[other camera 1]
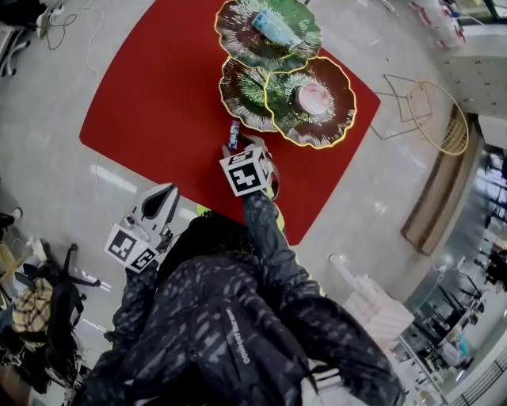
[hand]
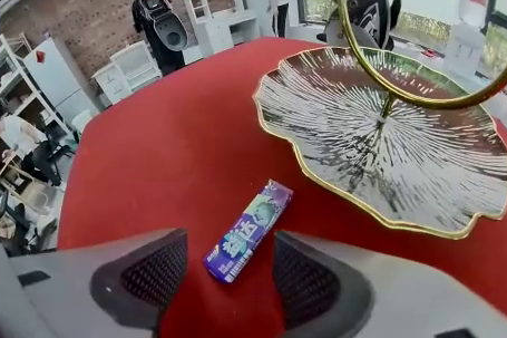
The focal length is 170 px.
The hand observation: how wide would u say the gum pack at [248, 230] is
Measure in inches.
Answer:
0.8
